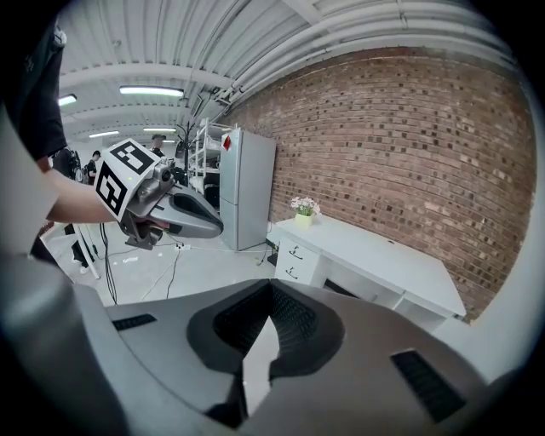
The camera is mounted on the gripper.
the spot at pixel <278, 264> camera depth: 1.072 metres
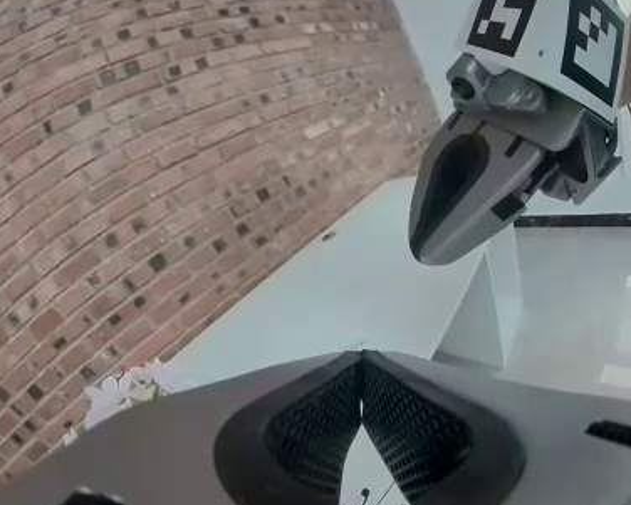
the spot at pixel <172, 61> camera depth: 0.639 metres
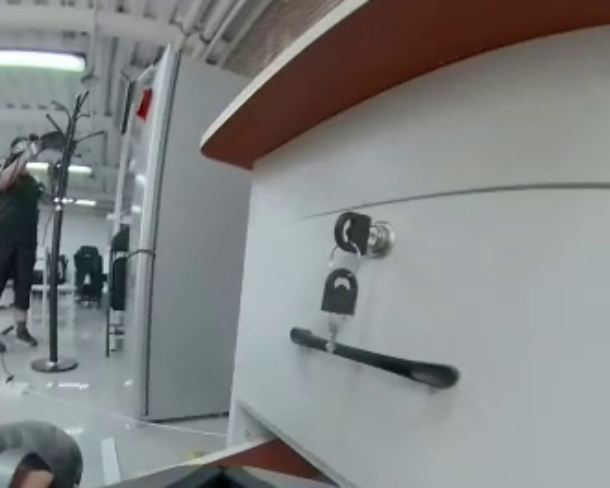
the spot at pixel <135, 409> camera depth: 0.837 metres
